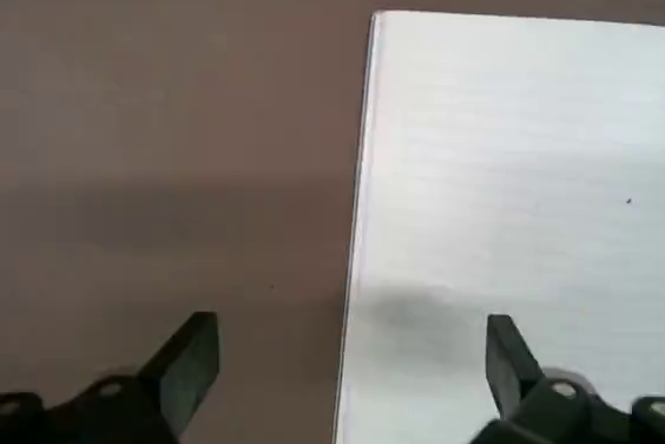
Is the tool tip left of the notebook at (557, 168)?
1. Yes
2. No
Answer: 1
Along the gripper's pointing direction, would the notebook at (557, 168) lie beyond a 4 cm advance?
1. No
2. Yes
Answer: 2
